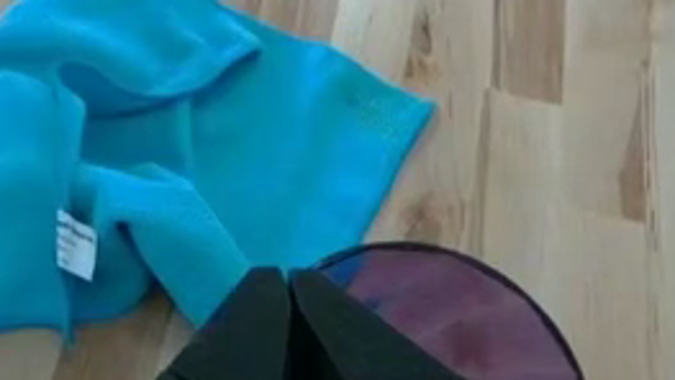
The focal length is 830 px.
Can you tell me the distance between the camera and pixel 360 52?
47.7cm

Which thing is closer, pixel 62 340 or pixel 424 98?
pixel 62 340

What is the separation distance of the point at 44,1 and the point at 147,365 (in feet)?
0.670

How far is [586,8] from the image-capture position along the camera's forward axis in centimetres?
52.0

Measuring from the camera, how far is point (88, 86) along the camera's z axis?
0.396 meters

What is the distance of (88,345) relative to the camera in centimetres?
36.9

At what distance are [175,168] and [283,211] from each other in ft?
0.188

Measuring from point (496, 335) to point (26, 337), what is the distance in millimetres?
230

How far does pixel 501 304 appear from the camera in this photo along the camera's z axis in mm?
230

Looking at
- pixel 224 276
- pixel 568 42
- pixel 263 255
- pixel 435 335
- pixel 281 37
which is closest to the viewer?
pixel 435 335

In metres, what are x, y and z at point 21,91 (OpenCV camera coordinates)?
(-0.152, -0.048, 0.383)

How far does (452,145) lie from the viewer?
1.499 ft

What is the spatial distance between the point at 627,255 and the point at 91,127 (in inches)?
10.85

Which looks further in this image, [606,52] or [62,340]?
[606,52]

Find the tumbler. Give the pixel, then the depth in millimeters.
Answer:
[483, 353], 227 millimeters

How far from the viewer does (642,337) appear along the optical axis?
1.379 ft

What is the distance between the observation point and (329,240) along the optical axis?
1.353ft

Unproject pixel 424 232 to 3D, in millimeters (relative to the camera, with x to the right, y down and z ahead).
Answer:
(42, 21, 427)
